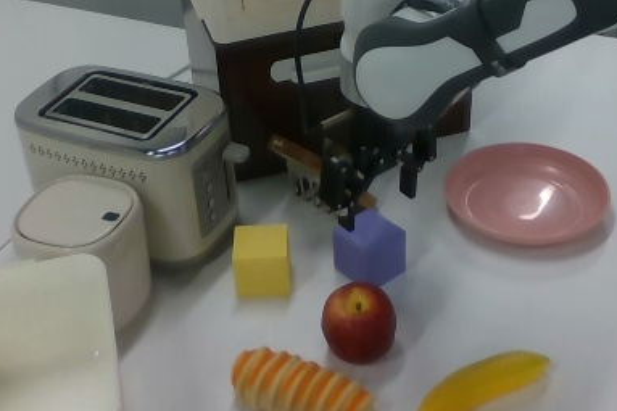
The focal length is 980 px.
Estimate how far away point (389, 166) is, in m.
1.062
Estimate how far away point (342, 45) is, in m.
0.971
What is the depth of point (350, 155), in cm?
103.1
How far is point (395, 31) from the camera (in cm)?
80.9
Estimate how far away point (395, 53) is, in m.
0.807
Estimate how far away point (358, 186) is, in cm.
104.3
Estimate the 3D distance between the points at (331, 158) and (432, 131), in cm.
13.1
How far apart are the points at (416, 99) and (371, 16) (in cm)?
13.2
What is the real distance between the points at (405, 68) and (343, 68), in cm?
17.8
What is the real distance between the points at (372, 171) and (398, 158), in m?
0.043
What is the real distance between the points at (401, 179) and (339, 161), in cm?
13.4
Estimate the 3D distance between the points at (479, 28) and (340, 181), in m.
0.311
